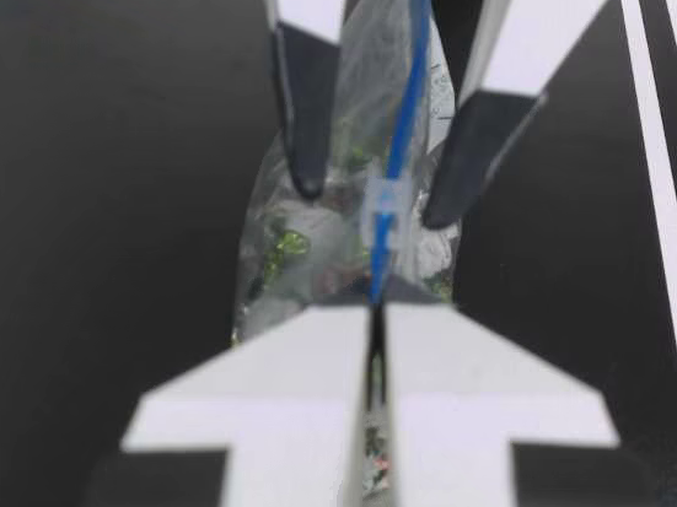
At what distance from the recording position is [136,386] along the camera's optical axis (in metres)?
0.28

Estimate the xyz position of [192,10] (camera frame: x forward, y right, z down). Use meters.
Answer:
(0.414, -0.077, -0.128)

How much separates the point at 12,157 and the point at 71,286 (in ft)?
0.25

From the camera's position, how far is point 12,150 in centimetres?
34.6

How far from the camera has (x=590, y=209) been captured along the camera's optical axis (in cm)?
35.2

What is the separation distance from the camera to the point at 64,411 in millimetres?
275

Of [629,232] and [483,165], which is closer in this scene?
[483,165]

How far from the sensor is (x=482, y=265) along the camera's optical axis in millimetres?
329

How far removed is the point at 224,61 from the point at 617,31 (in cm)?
22.0

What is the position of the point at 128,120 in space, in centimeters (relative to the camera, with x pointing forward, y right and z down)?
(36.2, -9.6, -6.1)

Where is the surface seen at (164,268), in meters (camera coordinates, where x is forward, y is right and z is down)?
(0.314, -0.069, 0.006)

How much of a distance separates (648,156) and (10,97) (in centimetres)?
30.2

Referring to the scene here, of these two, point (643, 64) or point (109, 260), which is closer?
point (109, 260)

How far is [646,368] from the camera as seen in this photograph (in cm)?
30.3

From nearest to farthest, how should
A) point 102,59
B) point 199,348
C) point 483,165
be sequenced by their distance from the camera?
point 483,165
point 199,348
point 102,59

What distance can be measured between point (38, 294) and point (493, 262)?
182mm

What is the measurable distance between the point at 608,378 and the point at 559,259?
0.06 meters

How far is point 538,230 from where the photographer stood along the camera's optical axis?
343 millimetres

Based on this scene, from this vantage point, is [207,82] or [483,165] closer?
[483,165]

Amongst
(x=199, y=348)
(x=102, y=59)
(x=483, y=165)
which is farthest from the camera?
(x=102, y=59)

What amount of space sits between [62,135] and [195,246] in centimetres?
8.8

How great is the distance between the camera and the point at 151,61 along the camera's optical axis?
1.271 ft

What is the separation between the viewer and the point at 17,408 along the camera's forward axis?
27.5 cm
